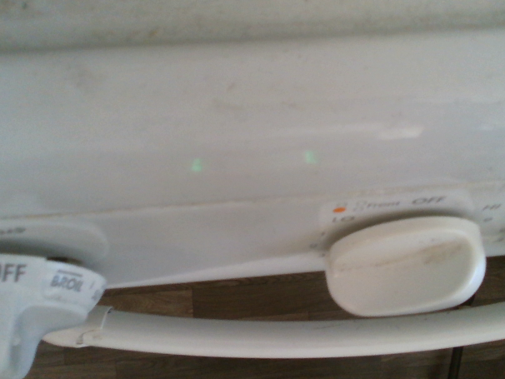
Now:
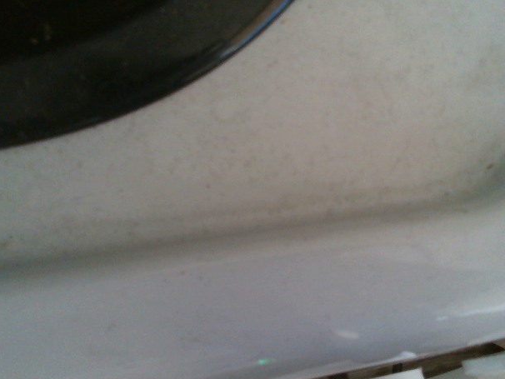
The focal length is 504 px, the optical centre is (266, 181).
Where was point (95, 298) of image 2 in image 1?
[221, 63]
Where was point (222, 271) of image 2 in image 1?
[316, 54]
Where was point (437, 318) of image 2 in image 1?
[495, 115]
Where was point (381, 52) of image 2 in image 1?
out of view
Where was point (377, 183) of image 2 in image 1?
[448, 8]
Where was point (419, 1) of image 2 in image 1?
out of view
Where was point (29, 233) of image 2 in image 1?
[170, 26]
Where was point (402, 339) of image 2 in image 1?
[463, 135]
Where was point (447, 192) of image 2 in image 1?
out of view
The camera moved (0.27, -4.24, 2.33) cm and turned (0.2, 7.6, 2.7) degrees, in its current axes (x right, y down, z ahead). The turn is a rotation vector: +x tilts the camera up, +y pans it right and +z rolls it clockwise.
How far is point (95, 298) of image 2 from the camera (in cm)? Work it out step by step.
In image 1: (221, 63)
Lens distortion: small
With the camera's turn undone = (221, 63) rotated by (-0.2, -7.6, -2.7) degrees = (147, 66)
Shift in y = 66 - 298 = -232 px
Pixels from centre = 66 - 181 = -115 px
Depth = (focal length · move down - pixels from centre · move ahead) / shift = (504 · (-4.24) - (-115) · 2.33) / (-232) = (-2136.96 - (-267.95)) / (-232) = -1869.01 / (-232) = 8.1 cm
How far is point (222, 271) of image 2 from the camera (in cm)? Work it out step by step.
In image 1: (316, 54)
Lens distortion: small
With the camera's turn undone = (316, 54) rotated by (-0.2, -7.6, -2.7) degrees = (243, 56)
Shift in y = 56 - 271 = -215 px
Pixels from centre = 56 - 181 = -125 px
Depth = (focal length · move down - pixels from centre · move ahead) / shift = (504 · (-4.24) - (-125) · 2.33) / (-215) = (-2136.96 - (-291.25)) / (-215) = -1845.71 / (-215) = 8.6 cm
